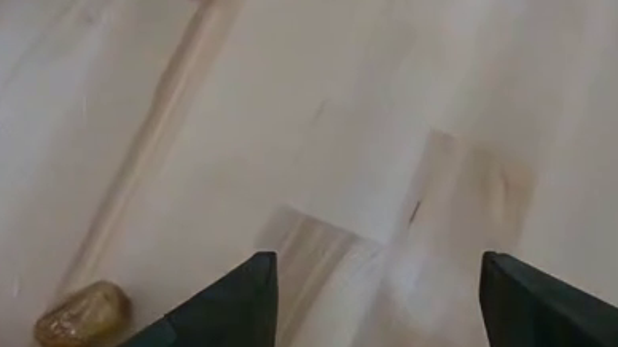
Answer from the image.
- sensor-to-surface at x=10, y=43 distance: 20.8 cm.
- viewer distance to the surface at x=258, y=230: 18.6 cm.
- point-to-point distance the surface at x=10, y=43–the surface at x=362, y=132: 14.3 cm.
